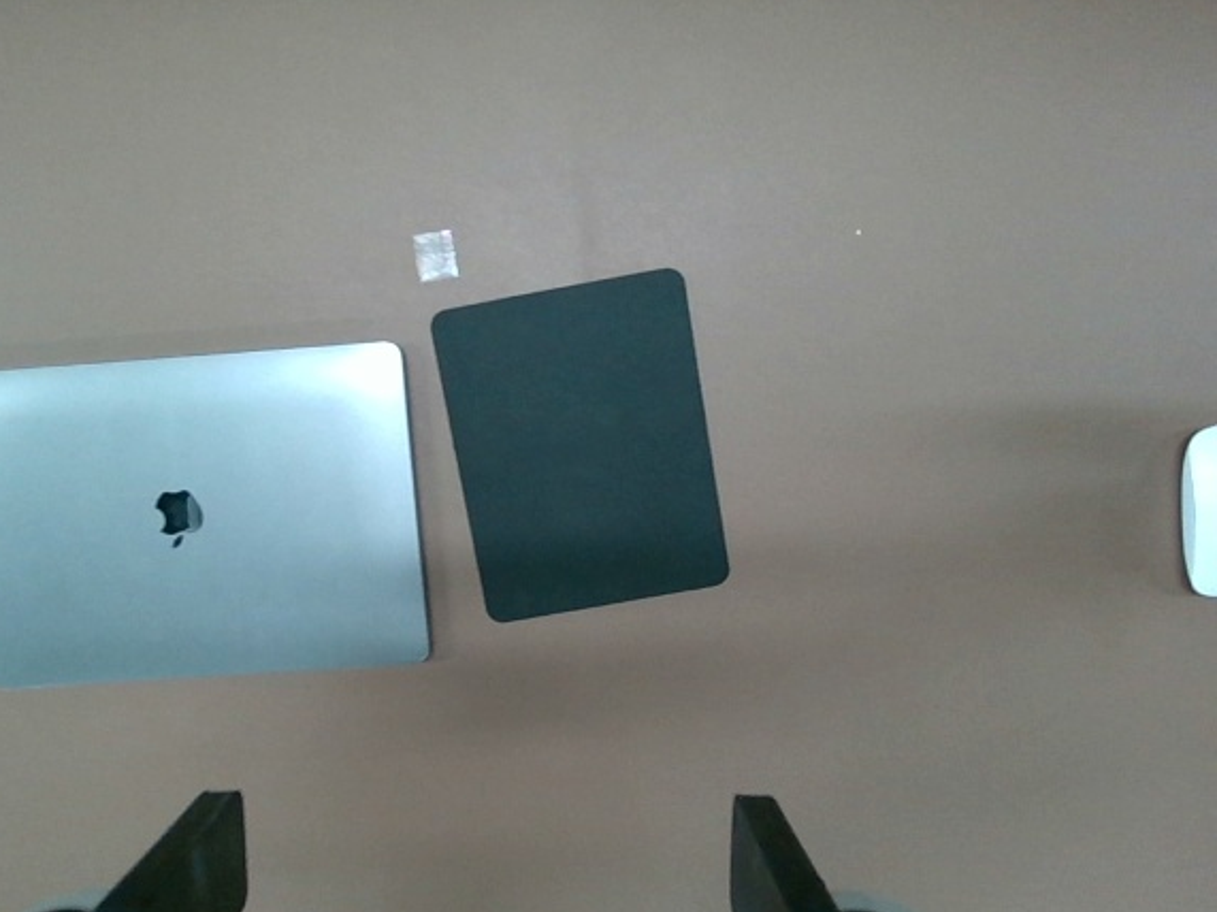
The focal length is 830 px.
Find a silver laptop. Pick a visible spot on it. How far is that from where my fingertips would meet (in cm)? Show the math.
Where the fingertips would meet: pixel (489, 813), depth ≈ 16.4 cm
Silver laptop: pixel (173, 514), depth ≈ 53.4 cm
Forward = object depth − fingertip depth = 53.4 − 16.4 = 37.0 cm
Right of the fingertips ≈ -22.8 cm
Down from the fingertips ≈ -5.4 cm
Distance = √(forward² + right² + down²) = √(37.0² + (-22.8)² + (-5.4)²) = 43.8 cm
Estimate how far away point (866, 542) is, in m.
0.542
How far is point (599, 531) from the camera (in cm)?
54.3
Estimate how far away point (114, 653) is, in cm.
54.9
